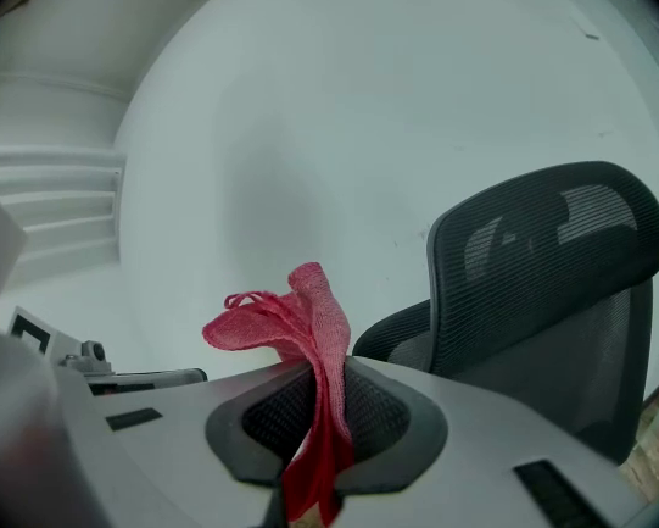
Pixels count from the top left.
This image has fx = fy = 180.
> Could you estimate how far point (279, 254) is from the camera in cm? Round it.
36 centimetres
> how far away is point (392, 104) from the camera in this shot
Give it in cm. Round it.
24 centimetres
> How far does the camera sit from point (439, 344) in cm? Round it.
12 centimetres
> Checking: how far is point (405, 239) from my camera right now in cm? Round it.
28 centimetres
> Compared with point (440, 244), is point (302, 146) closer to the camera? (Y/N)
N
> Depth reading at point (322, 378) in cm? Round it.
9 centimetres
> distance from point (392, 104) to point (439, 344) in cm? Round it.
35 centimetres
